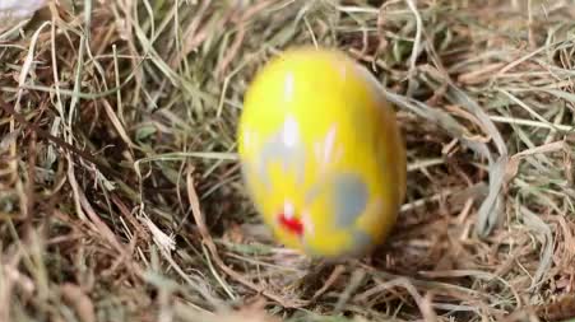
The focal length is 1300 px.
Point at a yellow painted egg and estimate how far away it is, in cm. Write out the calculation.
Location: (321, 154)
Edge pixels: (293, 50), (349, 256)
Size in pixels = √((349 - 293)² + (256 - 50)²) = 213 px
Physical size ≈ 5.6 cm
Depth = focal length × physical size / size in pixels = 1300 × 5.6 / 213 = 34.2 cm
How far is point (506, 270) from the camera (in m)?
0.375
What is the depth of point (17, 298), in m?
0.309
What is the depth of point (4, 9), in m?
0.381
